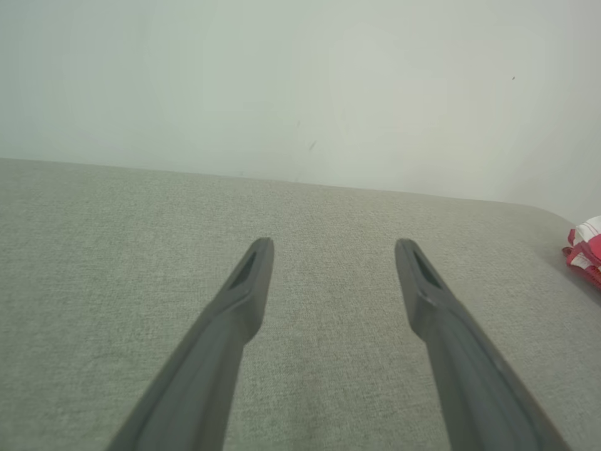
Estimate the camera's range to pixel [263, 364].
A) 296 millimetres
B) 170 millimetres
C) 97 millimetres
Answer: B
Depth to pixel [233, 22], please.
A) 221 millimetres
B) 457 millimetres
C) 318 millimetres
D) 154 millimetres
Answer: B
What depth does the camera see pixel [51, 322] at?
A) 115 millimetres
B) 168 millimetres
C) 246 millimetres
Answer: B
